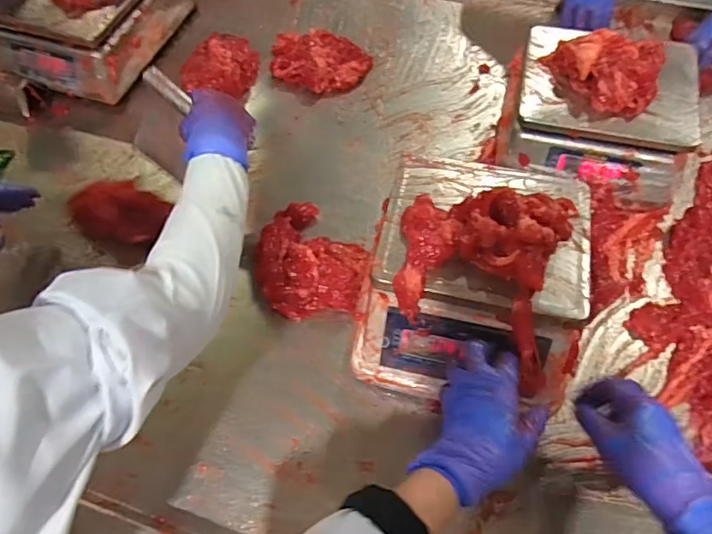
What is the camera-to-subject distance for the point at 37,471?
1.012 ft

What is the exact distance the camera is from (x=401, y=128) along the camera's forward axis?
2.645ft

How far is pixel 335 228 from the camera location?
72.6 centimetres

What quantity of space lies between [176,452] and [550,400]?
0.412 metres

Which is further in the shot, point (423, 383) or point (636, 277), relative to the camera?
point (636, 277)

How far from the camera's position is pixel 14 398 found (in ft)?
0.982

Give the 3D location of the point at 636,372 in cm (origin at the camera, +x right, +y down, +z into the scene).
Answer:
(32.7, 12.3, 59.2)

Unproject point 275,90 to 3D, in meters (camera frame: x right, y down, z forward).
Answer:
(-0.131, -0.290, 0.851)

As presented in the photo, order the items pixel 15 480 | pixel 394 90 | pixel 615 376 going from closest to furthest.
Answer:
pixel 15 480
pixel 615 376
pixel 394 90

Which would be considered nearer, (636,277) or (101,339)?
(101,339)

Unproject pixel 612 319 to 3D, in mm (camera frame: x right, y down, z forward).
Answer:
(317, 65, 628)

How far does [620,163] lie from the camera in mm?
664

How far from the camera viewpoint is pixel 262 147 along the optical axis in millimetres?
794

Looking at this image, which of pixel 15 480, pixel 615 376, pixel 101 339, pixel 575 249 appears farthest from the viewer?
pixel 615 376

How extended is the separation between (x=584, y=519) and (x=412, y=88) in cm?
65.3

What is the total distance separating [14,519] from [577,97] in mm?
707

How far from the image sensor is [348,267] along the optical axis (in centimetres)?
64.2

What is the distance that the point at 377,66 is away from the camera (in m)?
0.868

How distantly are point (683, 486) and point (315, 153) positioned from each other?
2.015 ft

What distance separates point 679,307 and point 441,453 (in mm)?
391

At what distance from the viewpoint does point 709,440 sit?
54.0 cm

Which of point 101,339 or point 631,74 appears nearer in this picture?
point 101,339

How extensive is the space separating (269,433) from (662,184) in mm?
583
